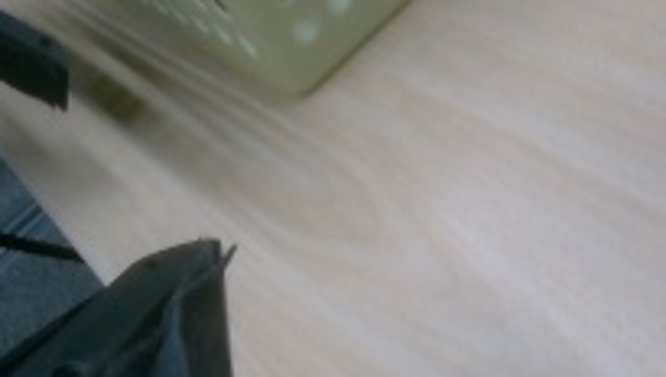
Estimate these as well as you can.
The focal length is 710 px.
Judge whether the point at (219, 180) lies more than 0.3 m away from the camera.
No.
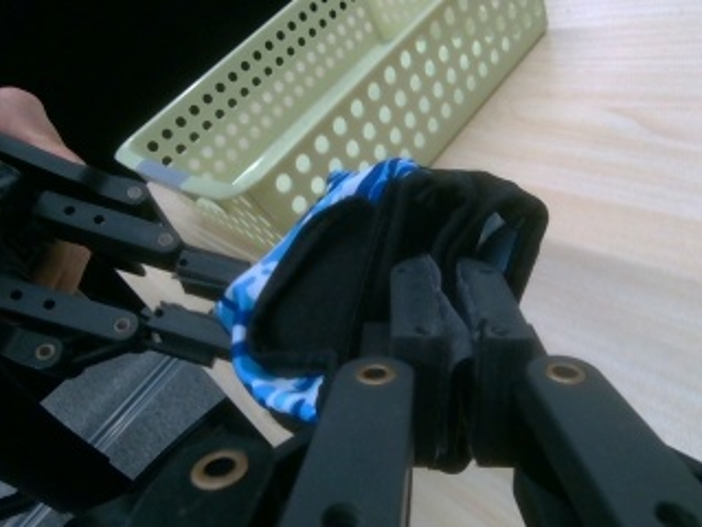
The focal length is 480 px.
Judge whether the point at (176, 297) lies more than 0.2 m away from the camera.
Yes.
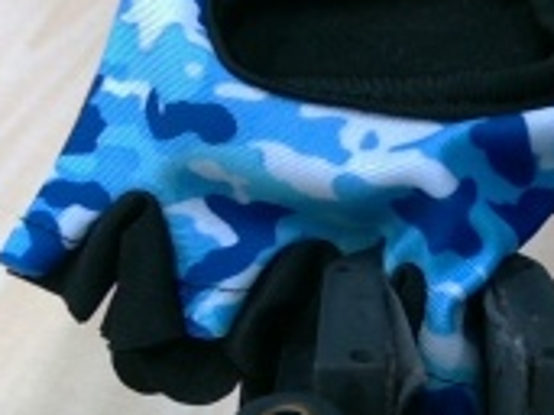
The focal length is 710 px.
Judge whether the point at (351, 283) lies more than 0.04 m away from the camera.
Yes.
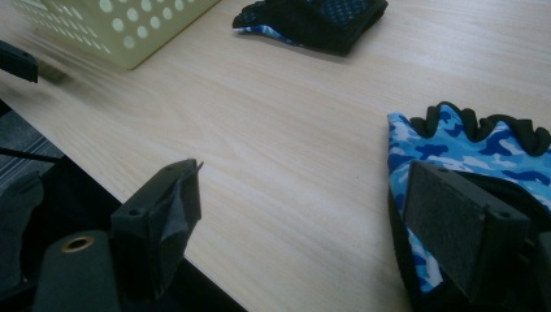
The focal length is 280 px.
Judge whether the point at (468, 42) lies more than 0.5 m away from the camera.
No.
